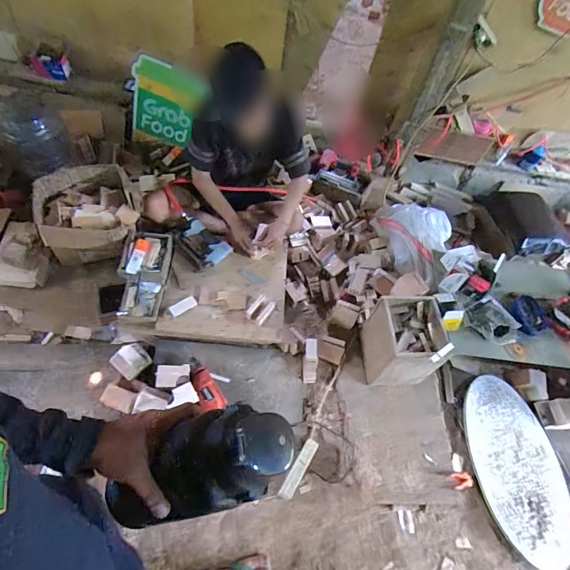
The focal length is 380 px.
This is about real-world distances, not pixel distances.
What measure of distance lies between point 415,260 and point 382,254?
14.2 cm

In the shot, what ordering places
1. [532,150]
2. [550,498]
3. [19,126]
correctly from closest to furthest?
1. [550,498]
2. [19,126]
3. [532,150]

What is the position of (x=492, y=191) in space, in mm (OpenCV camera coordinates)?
(1088, -493, 2002)

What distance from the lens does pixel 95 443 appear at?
17.22 inches

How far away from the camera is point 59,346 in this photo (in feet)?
4.622

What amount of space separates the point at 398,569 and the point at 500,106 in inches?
75.40

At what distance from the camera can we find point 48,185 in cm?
147.5

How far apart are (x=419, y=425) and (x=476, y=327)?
0.413 m

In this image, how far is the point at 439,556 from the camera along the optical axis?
1.201 m

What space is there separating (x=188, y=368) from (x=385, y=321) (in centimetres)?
72.0

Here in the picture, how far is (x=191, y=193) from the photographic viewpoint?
5.602 ft

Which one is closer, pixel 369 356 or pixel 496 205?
pixel 369 356

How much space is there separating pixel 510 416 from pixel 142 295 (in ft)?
4.722

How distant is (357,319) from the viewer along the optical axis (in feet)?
5.011

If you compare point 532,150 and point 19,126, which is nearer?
point 19,126

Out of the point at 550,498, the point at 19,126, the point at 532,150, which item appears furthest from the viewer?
the point at 532,150

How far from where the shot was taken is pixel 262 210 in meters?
1.669

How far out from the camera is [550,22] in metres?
1.454

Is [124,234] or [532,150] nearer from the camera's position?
[124,234]

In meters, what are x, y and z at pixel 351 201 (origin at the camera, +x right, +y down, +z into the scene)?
(0.328, -0.410, 1.877)

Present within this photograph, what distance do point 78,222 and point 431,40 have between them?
1617 millimetres

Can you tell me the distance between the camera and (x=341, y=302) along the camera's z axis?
1577 mm

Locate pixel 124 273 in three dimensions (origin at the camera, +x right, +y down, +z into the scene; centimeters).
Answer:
(-58.0, -4.2, 138.1)
